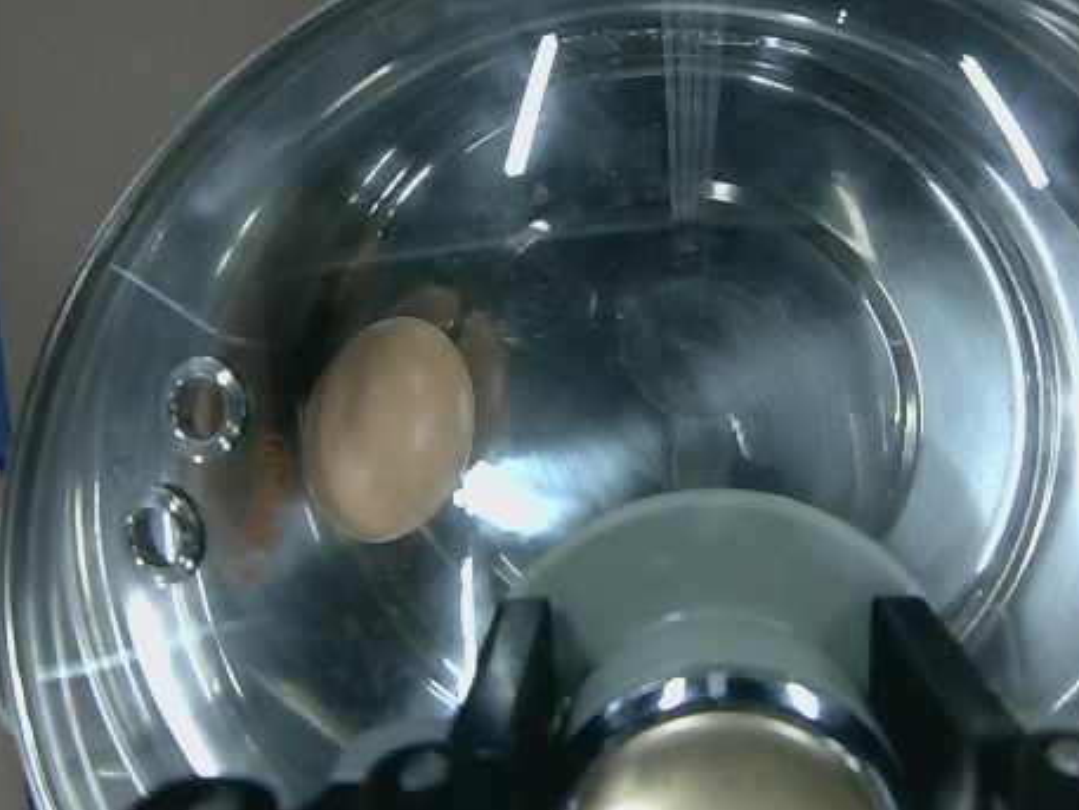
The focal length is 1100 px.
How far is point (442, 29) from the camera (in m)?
0.209
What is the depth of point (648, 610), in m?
0.151
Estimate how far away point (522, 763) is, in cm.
12.0
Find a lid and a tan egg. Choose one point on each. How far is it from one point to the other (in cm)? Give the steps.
Lid: pixel (820, 204), depth ≈ 27.5 cm
Tan egg: pixel (390, 421), depth ≈ 27.4 cm
Offset across the image ≈ 12.0 cm
Depth offset = 27.5 - 27.4 = 0.1 cm
Distance = √(offset across the image² + depth offset²) = √(12.0² + 0.1²) = 12.0 cm
